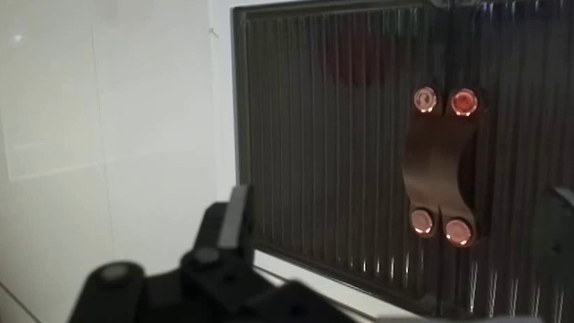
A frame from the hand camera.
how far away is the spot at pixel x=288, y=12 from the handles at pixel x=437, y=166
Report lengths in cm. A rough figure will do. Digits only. 16
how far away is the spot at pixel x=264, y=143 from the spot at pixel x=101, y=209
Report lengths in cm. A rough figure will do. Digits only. 85
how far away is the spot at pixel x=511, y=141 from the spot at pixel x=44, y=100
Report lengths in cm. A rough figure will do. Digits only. 131
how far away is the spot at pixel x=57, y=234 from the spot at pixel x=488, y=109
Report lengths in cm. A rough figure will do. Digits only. 132
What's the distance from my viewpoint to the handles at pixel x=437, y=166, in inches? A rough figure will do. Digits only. 11
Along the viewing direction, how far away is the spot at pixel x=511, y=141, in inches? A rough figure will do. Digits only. 11
